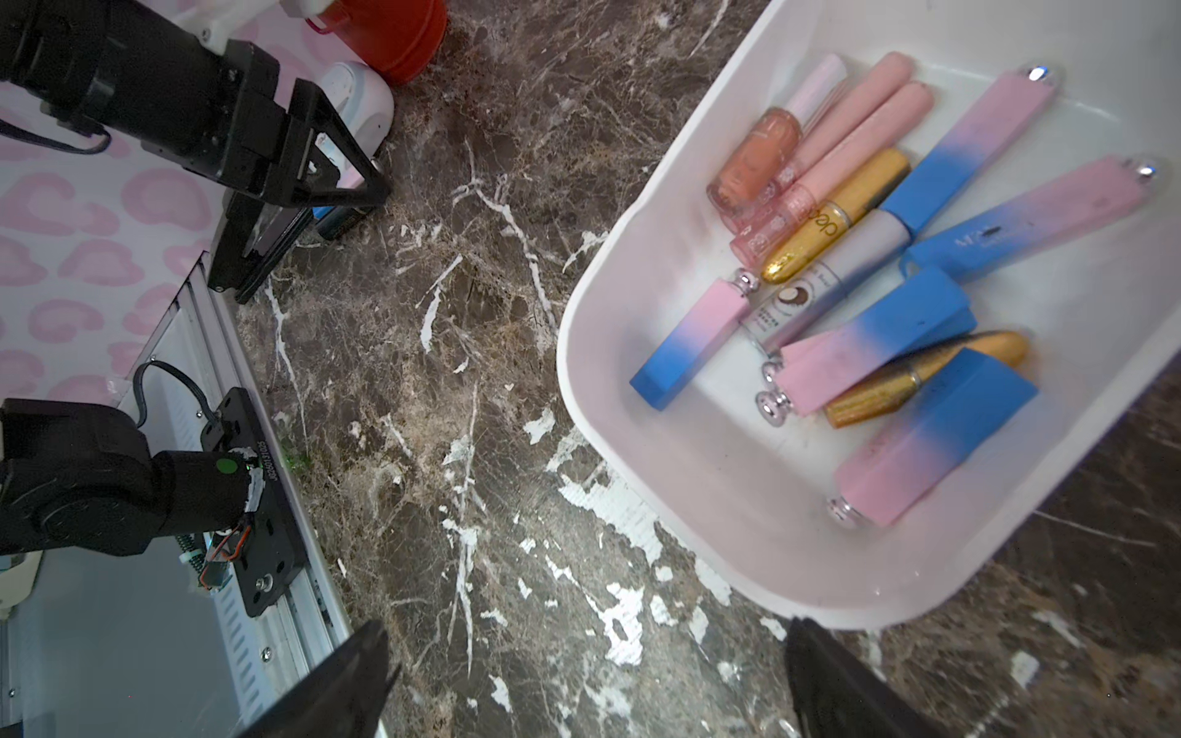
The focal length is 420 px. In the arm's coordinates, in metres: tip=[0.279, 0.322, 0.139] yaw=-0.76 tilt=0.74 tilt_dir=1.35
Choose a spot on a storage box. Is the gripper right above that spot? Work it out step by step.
Storage box: pixel (735, 480)
Where the gripper would land: (697, 514)
Gap right in the picture ≈ 0.020 m
Gap up in the picture ≈ 0.016 m
Picture right, in the arm's axes = (cos(yaw), sin(yaw)) = (cos(-0.76), sin(-0.76)) = (0.725, -0.689)
Picture up, in the arm's axes = (-sin(yaw), cos(yaw)) = (0.689, 0.725)
Move = gap right × picture right + gap up × picture up = 0.020 × (0.725, -0.689) + 0.016 × (0.689, 0.725) = (0.026, -0.002) m
Target = tip + move = (0.279, 0.322) + (0.026, -0.002) = (0.305, 0.320) m
Distance to move = √(0.026² + (-0.002)²) = 0.026 m
Lined up (within 0.02 m)? 0.026 ≥ 0.02, so no
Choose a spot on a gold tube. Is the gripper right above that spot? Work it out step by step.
Gold tube: pixel (892, 385)
Where the gripper would land: (697, 514)
Gap right in the picture ≈ 0.086 m
Gap up in the picture ≈ 0.057 m
Picture right, in the arm's axes = (cos(yaw), sin(yaw)) = (cos(-0.76), sin(-0.76)) = (0.725, -0.689)
Picture up, in the arm's axes = (-sin(yaw), cos(yaw)) = (0.689, 0.725)
Move = gap right × picture right + gap up × picture up = 0.086 × (0.725, -0.689) + 0.057 × (0.689, 0.725) = (0.102, -0.018) m
Target = tip + move = (0.279, 0.322) + (0.102, -0.018) = (0.381, 0.304) m
Distance to move = √(0.102² + (-0.018)²) = 0.104 m
Lined up (within 0.02 m)? 0.104 ≥ 0.02, so no
